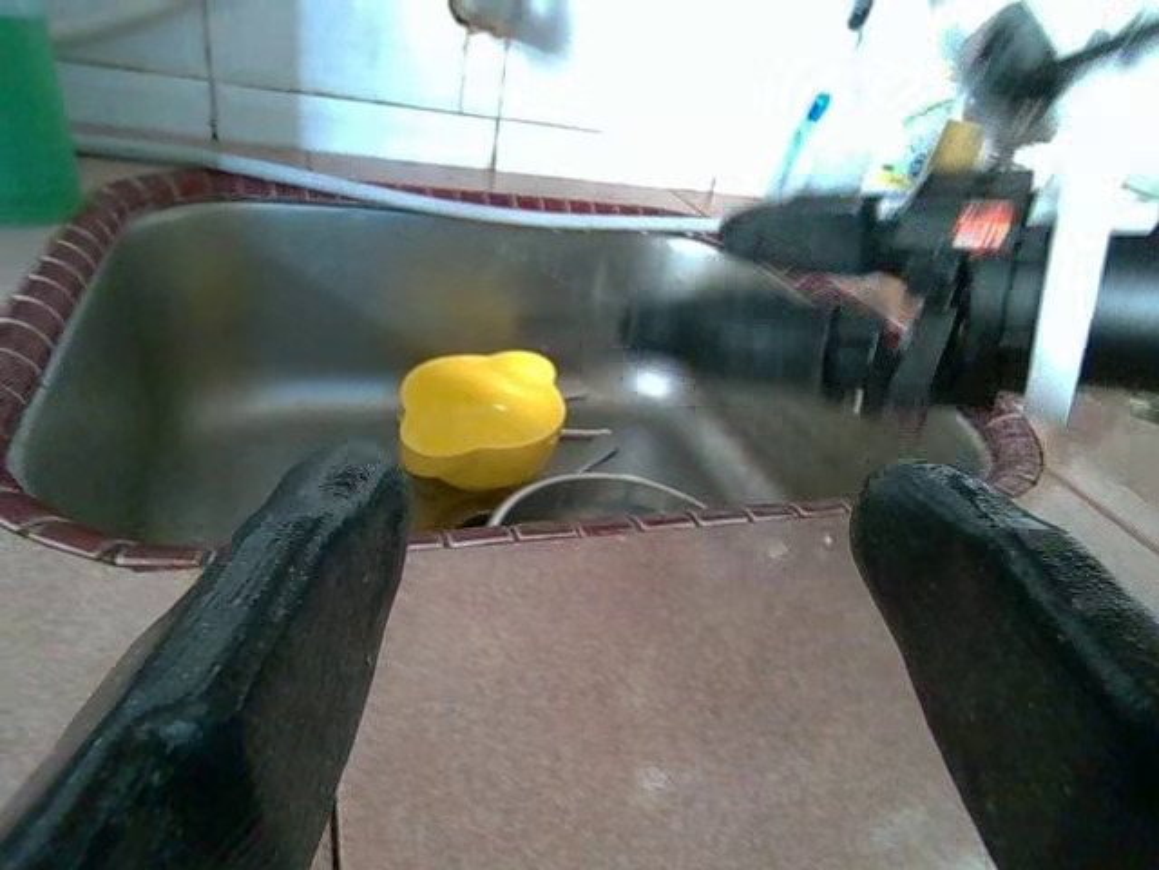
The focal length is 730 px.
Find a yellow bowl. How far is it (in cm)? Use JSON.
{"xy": [482, 414], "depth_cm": 47.1}
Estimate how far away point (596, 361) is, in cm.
56.2
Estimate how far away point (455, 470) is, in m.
0.436
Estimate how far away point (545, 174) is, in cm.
56.1
